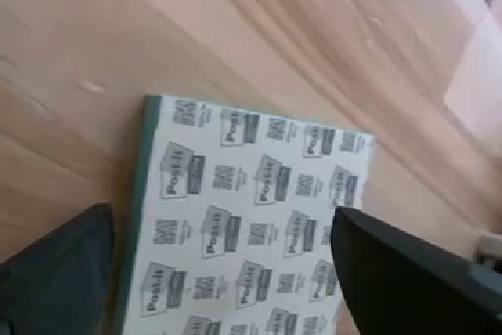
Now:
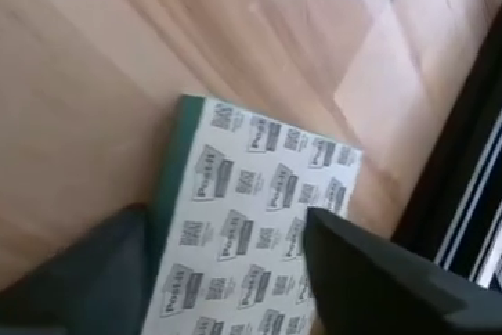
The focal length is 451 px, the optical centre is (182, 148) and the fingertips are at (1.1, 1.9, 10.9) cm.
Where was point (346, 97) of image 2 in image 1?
[455, 98]
